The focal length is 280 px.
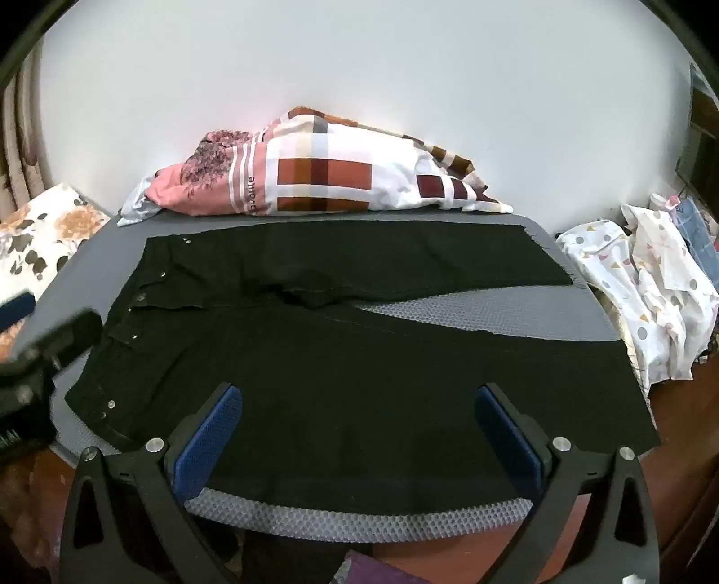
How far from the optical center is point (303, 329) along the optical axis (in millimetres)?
289

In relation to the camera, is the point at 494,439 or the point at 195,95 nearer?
the point at 494,439

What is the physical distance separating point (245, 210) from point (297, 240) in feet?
0.490

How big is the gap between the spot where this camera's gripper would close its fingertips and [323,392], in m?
0.125

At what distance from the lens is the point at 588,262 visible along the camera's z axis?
56.2 cm

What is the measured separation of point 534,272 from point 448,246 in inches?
6.31

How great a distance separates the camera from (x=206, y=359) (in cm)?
25.0

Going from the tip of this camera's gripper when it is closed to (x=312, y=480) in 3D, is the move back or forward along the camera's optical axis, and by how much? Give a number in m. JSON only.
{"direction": "forward", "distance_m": 0.057}

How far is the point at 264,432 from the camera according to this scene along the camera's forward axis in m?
0.211

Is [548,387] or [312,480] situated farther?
[548,387]

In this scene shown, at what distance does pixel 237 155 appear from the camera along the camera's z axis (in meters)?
0.432

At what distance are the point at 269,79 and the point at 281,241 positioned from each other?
404 millimetres

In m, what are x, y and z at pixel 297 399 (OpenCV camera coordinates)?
(-0.055, 0.084, 0.235)

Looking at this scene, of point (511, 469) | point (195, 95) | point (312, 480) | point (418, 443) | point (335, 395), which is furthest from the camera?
point (195, 95)

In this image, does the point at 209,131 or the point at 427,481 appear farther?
the point at 209,131

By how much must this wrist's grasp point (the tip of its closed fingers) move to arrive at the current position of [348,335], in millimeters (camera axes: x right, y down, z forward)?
(-11, -5, 161)

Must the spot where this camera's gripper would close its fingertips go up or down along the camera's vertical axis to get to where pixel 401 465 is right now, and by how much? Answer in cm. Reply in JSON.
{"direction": "down", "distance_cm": 9.3}

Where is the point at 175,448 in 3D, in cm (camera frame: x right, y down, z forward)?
(-5.6, 4.3, 6.3)

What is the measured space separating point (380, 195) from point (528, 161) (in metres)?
0.452

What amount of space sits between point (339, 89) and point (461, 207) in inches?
14.62

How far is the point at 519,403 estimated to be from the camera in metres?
0.238

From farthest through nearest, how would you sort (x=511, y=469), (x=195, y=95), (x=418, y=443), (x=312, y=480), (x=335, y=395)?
1. (x=195, y=95)
2. (x=335, y=395)
3. (x=418, y=443)
4. (x=312, y=480)
5. (x=511, y=469)

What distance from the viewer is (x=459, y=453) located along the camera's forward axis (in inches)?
8.03

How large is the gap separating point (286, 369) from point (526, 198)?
75.4 cm

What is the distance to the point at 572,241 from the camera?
0.622 m

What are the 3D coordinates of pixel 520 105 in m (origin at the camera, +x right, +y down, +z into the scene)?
(0.394, -0.485, 0.456)

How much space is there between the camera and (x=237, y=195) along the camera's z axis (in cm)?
44.3
